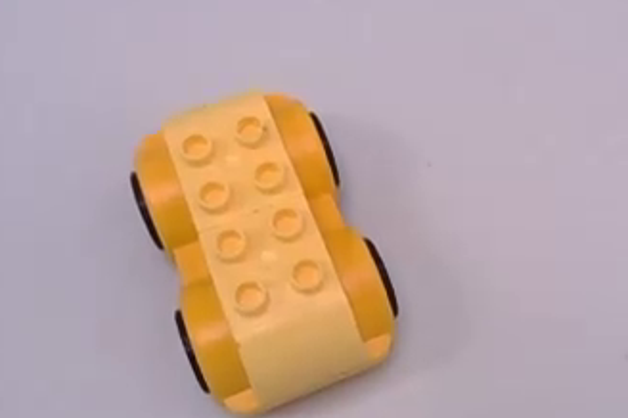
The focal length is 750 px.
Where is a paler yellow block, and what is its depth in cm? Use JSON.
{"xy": [290, 305], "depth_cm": 19.8}
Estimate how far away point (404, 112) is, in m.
0.269
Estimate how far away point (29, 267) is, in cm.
23.9
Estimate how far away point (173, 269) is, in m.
0.241
